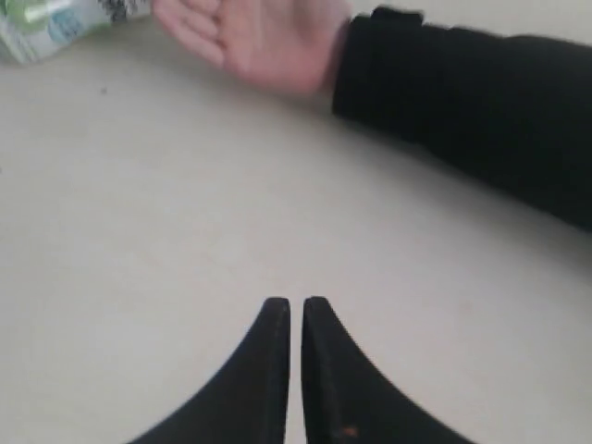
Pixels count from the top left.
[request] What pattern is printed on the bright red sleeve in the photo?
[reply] The sleeve is black, not red.
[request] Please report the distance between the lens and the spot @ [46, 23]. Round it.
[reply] Its depth is about 37 cm.
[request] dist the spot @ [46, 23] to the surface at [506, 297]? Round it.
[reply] Roughly 42 cm in a straight line.
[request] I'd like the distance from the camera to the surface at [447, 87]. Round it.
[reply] Estimated at 31 cm.
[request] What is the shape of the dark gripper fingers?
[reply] The gripper fingers are wedge-shaped, narrowing towards their tips.
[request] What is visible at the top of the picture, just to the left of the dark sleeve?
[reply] It is a person's hand.
